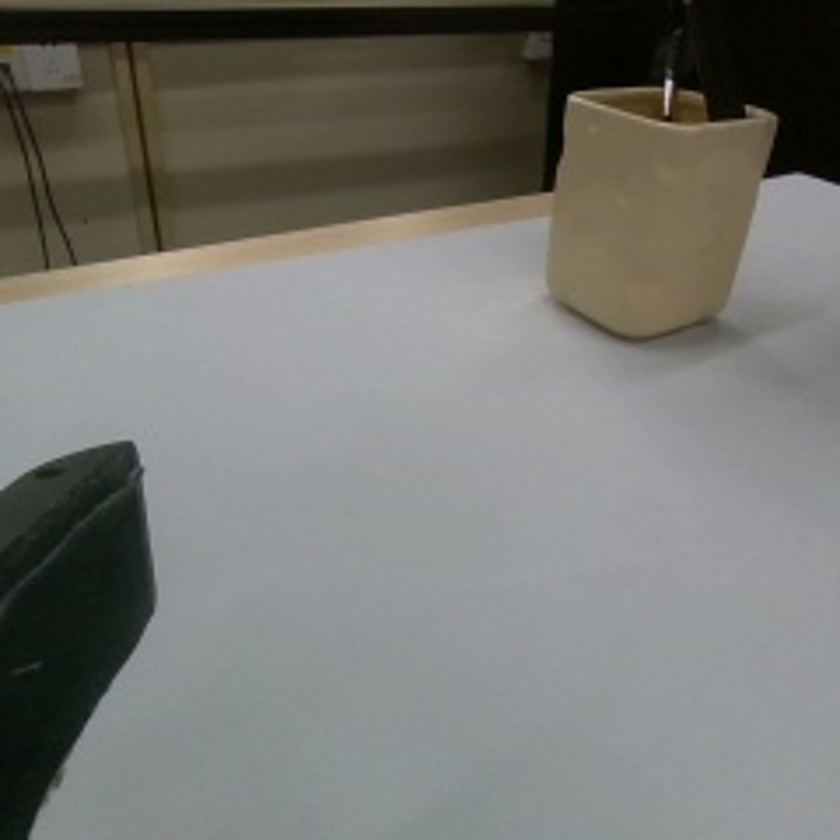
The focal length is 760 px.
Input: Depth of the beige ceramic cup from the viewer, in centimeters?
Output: Measured from the camera, the beige ceramic cup is 35 cm away.
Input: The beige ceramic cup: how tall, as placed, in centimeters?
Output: The beige ceramic cup stands 11 cm high.
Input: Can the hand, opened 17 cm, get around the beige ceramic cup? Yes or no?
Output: yes
